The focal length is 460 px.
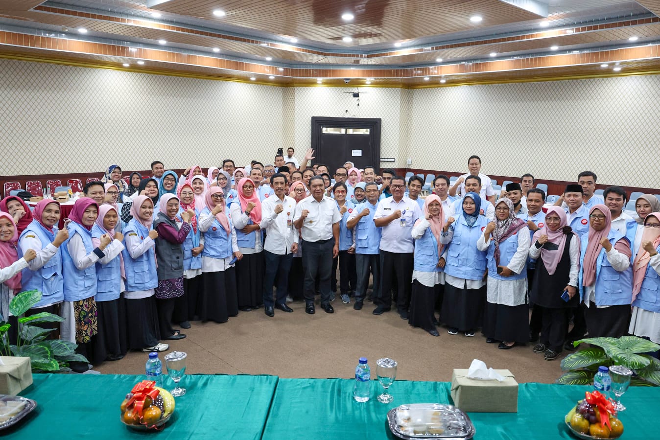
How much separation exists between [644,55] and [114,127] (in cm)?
1154

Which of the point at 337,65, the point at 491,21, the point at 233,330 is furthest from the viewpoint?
the point at 337,65

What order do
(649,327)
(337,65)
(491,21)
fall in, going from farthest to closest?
(337,65) → (491,21) → (649,327)

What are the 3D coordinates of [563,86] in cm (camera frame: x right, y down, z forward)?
(568, -324, 1093)

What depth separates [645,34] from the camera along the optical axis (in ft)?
25.5

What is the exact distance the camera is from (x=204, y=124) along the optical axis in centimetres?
1273

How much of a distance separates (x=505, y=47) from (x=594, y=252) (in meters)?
6.28

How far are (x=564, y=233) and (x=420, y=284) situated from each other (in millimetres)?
1651

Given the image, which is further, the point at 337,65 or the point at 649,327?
the point at 337,65

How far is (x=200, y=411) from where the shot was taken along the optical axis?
2.28 meters

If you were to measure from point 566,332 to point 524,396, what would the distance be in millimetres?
2846

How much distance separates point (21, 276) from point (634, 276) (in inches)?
207

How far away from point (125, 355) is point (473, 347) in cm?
354

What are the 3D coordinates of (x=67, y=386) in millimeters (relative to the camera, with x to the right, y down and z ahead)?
(-1407, 897, 2521)

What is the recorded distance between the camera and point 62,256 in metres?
3.91

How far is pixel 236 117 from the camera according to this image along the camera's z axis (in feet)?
43.5

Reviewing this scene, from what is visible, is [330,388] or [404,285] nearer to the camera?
[330,388]

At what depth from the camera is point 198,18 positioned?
27.3ft

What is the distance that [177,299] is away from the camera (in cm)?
526

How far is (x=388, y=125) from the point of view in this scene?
44.6ft

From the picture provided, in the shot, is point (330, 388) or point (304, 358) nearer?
point (330, 388)

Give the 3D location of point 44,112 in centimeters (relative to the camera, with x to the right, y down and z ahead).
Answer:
(-630, -238, 1028)

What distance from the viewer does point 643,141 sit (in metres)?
9.85
